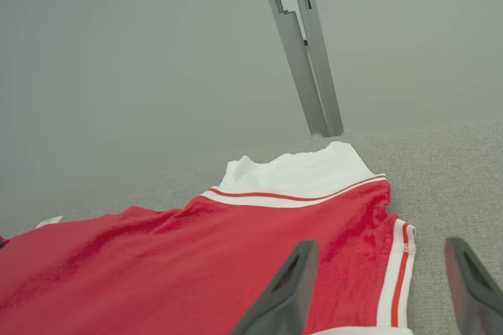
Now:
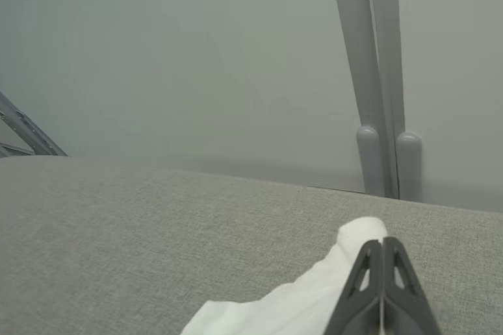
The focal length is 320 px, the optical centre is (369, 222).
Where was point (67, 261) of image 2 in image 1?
[160, 177]
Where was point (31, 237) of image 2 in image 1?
[122, 177]
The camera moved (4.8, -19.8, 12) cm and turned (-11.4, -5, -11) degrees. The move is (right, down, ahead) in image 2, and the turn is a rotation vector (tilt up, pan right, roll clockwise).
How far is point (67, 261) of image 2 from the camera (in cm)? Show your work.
In image 1: (160, 177)
Lens distortion: too large to triangulate
Depth ≈ 24.3 cm
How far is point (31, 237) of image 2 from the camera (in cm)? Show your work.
In image 1: (122, 177)
Lens distortion: too large to triangulate
Depth ≈ 26.5 cm
